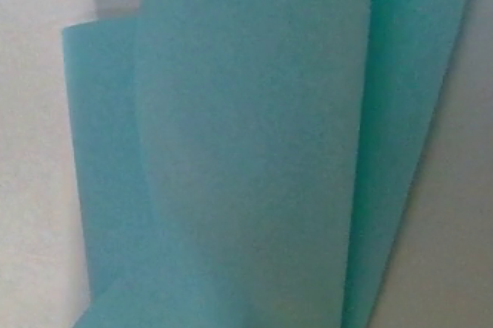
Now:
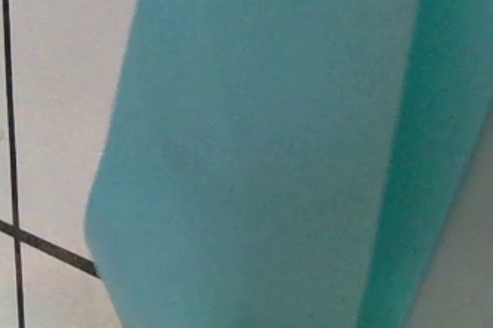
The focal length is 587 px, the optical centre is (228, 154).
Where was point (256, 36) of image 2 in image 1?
[195, 154]
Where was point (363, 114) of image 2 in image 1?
[312, 251]
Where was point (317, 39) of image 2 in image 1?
[259, 164]
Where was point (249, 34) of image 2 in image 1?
[187, 151]
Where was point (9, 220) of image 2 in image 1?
out of view
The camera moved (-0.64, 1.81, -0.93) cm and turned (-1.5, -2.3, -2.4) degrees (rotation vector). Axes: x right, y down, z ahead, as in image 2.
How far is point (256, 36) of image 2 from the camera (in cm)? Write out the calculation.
Same point in image 1: (195, 154)
Lens distortion: small
With the camera's turn undone = (195, 154) rotated by (1.5, 2.3, 2.4) degrees = (219, 138)
Parallax in y = 138 - 36 = 102 px
Pixels from centre = 138 - 154 = -16 px
Depth = (focal length × move down - pixels from centre × move ahead) / parallax = (587 × 1.81 - (-16) × (-0.93)) / 102 = (1062.47 - 14.88) / 102 = 1047.59 / 102 = 10.3 cm
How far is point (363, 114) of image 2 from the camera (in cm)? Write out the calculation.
Same point in image 1: (312, 251)
Lens distortion: small
With the camera's turn undone = (312, 251) rotated by (1.5, 2.3, 2.4) degrees = (332, 240)
Parallax in y = 240 - 114 = 126 px
Pixels from centre = 240 - 154 = 86 px
Depth = (focal length × move down - pixels from centre × move ahead) / parallax = (587 × 1.81 - 86 × (-0.93)) / 126 = (1062.47 - (-79.98)) / 126 = 1142.45 / 126 = 9.1 cm
